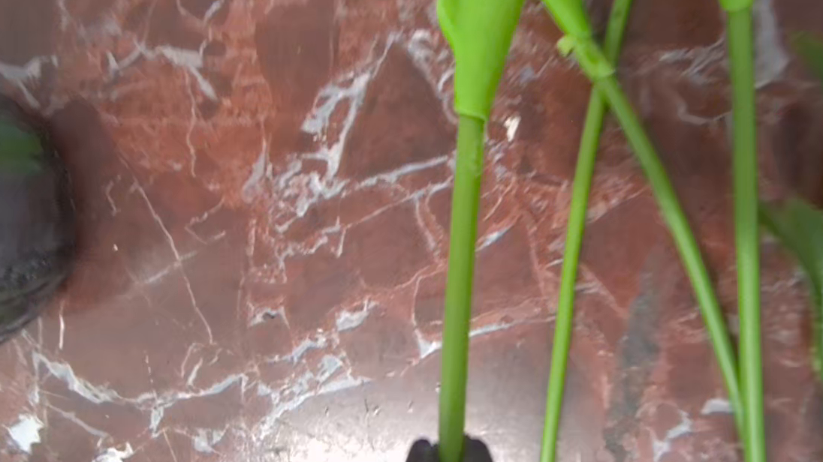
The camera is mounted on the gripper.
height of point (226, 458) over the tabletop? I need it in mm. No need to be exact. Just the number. 0
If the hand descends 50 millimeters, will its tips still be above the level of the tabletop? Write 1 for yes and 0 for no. 1
